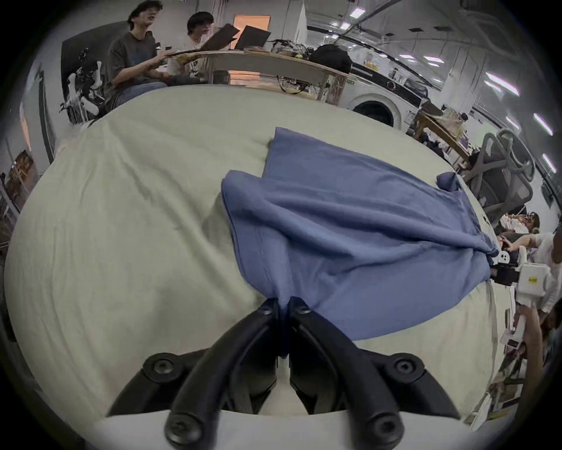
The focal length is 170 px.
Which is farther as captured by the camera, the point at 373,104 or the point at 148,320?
the point at 373,104

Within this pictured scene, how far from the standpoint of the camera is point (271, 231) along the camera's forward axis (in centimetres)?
13.8

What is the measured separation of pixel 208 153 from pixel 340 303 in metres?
0.24

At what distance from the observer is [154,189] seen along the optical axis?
0.15 meters

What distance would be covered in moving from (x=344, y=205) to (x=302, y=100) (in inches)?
22.82

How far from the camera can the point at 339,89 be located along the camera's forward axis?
81.0 cm

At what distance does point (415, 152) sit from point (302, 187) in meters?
0.65

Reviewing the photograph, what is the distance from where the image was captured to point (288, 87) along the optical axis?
1148 millimetres

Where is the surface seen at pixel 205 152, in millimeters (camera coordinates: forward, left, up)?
(205, 106, 104)

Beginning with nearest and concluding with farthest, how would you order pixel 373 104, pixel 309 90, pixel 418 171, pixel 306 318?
pixel 306 318 → pixel 418 171 → pixel 373 104 → pixel 309 90

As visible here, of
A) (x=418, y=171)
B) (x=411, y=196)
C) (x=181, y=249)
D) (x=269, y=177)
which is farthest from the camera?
(x=418, y=171)

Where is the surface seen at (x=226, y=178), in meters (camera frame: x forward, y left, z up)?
(0.154, 0.054, 0.046)

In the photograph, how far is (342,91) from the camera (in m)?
0.80

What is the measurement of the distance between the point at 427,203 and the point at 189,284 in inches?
14.36

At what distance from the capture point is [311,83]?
81.1 centimetres

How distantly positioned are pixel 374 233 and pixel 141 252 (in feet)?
0.77

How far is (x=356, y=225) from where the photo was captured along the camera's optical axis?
6.31 inches

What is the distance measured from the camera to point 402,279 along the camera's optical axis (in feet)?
0.47

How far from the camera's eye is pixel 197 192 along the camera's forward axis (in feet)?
0.53

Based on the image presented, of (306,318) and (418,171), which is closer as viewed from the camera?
(306,318)

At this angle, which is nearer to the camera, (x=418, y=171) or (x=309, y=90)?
(x=418, y=171)

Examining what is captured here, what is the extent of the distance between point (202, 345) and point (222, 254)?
2.95 inches

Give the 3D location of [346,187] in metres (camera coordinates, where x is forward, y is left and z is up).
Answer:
(0.198, -0.082, 0.049)
